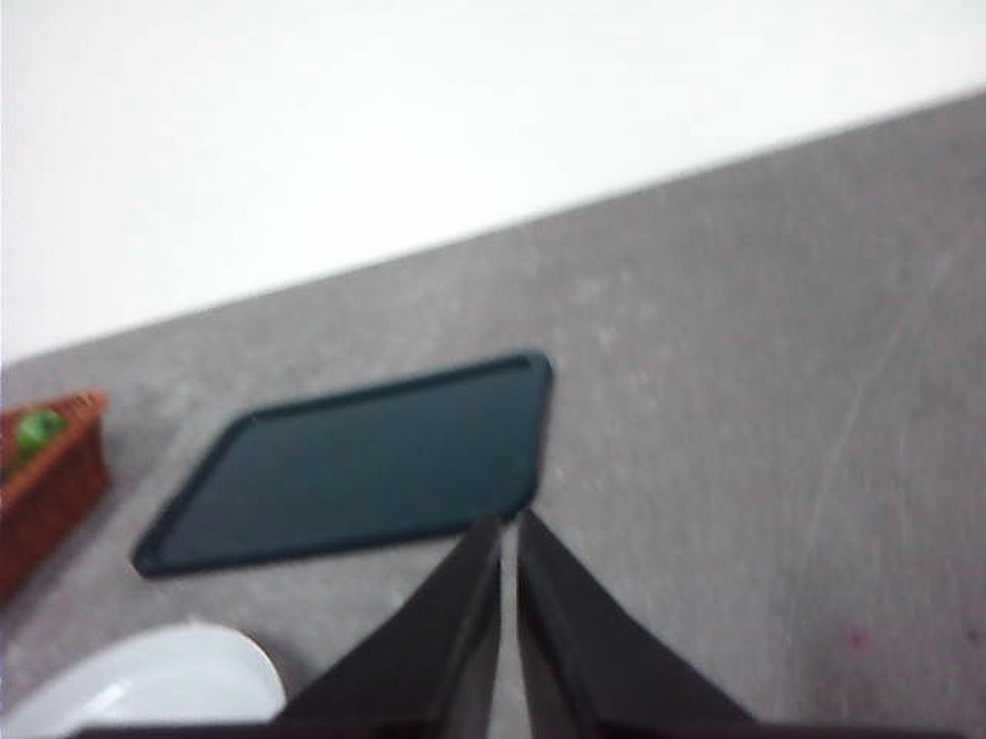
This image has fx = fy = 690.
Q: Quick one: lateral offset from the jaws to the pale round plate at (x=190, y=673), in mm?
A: My estimate is 155 mm to the left.
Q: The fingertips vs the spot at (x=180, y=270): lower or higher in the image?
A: In the image, the fingertips appear lower than the spot at (x=180, y=270).
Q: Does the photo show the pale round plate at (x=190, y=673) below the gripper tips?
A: Yes.
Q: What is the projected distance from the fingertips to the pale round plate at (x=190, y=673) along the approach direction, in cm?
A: 16.0 cm ahead.
